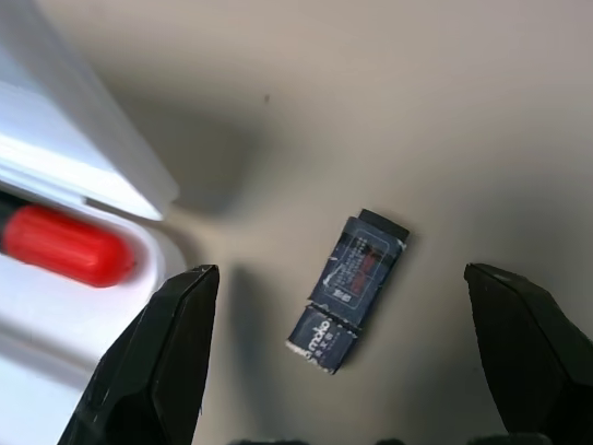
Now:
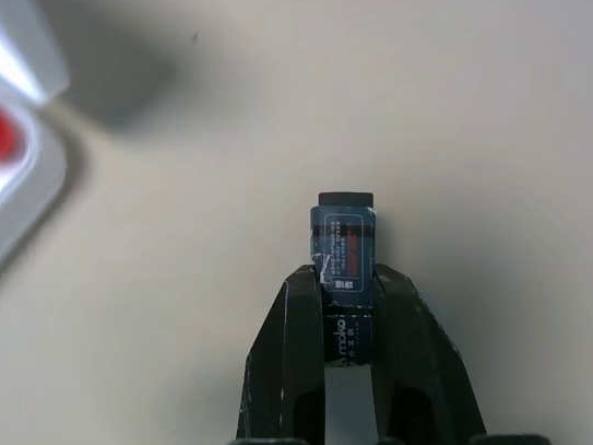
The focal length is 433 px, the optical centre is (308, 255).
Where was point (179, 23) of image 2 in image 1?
[248, 90]
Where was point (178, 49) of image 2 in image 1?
[255, 117]
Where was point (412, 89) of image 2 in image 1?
[508, 78]
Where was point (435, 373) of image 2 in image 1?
on the gripper
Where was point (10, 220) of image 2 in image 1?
hidden
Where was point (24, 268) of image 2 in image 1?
hidden
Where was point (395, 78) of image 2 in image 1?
[487, 72]
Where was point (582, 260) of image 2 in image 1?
out of view
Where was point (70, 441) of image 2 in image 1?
out of view
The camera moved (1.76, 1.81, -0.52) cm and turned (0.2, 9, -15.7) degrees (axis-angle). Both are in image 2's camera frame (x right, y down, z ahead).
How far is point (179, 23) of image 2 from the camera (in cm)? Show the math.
Match in image 1: (248, 90)
Lens distortion: small
Corrected for the turn = (248, 90) rotated by (-0.2, -9, 15.7) degrees = (226, 68)
Parallax in x = 226 - 179 = 47 px
Pixels from centre = 226 - 308 = -82 px
Depth = (focal length · move right - pixels from centre · move ahead) / parallax = (433 · 1.76 - (-82) · (-0.52)) / 47 = (762.08 - 42.64) / 47 = 719.44 / 47 = 15.3 cm
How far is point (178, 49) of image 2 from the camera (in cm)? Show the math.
Match in image 1: (255, 117)
Lens distortion: small
Corrected for the turn = (255, 117) rotated by (-0.2, -9, 15.7) degrees = (226, 96)
Parallax in x = 226 - 178 = 48 px
Pixels from centre = 226 - 308 = -82 px
Depth = (focal length · move right - pixels from centre · move ahead) / parallax = (433 · 1.76 - (-82) · (-0.52)) / 48 = (762.08 - 42.64) / 48 = 719.44 / 48 = 15.0 cm
